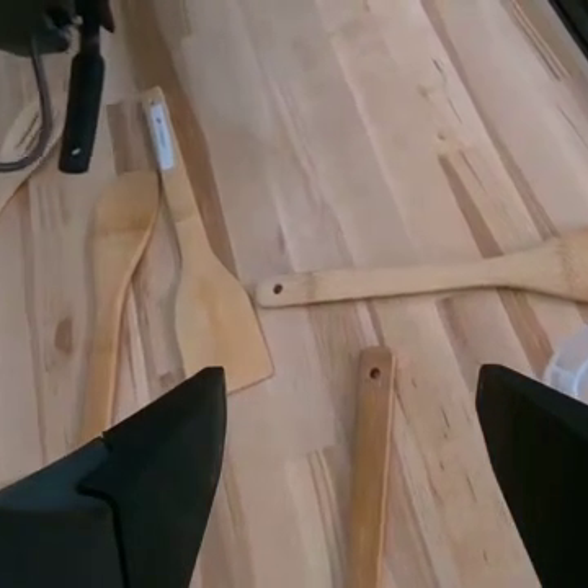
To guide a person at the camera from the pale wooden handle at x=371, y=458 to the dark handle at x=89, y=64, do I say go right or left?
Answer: left
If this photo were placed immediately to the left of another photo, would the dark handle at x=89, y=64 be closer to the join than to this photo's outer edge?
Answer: no
